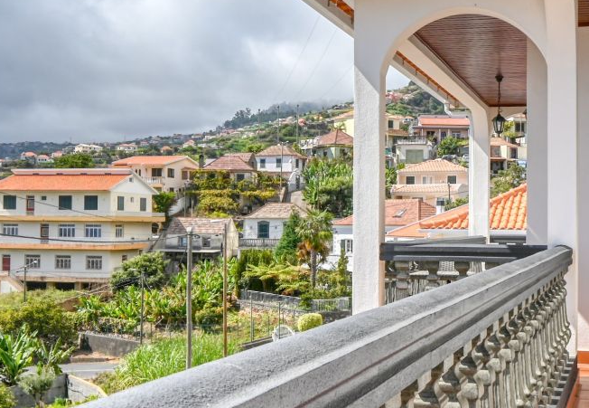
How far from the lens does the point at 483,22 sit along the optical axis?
7013 millimetres

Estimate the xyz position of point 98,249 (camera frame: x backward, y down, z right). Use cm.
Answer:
(-4195, 236, -1015)

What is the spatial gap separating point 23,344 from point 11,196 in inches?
270

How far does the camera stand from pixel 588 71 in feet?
22.0

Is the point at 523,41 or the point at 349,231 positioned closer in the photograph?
the point at 523,41

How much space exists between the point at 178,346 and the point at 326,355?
32995mm

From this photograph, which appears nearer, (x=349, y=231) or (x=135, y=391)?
(x=135, y=391)

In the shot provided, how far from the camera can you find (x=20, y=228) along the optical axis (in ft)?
121

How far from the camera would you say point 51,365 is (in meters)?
33.1

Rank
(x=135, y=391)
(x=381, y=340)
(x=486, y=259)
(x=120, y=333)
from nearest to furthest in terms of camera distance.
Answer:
(x=135, y=391), (x=381, y=340), (x=486, y=259), (x=120, y=333)

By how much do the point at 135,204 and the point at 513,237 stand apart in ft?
118

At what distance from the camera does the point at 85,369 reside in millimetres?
36473

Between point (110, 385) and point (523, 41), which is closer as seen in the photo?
point (523, 41)

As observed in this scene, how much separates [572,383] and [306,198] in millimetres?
44932

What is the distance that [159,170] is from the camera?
200 ft

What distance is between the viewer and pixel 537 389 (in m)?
3.13

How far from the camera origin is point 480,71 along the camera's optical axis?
30.5ft

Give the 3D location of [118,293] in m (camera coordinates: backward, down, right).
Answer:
(-42.11, 4.69, -9.13)

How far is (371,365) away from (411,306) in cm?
37

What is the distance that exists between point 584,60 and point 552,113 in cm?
166

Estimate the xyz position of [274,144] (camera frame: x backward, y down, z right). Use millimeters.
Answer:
(-79150, -5955, -1948)

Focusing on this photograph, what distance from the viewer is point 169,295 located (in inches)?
1570

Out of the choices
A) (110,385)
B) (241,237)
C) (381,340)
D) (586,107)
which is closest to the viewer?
(381,340)
